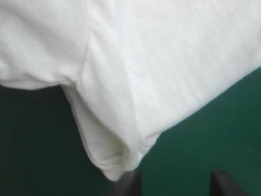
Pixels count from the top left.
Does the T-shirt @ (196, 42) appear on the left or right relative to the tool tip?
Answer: right
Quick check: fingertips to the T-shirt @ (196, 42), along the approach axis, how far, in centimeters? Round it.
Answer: 8
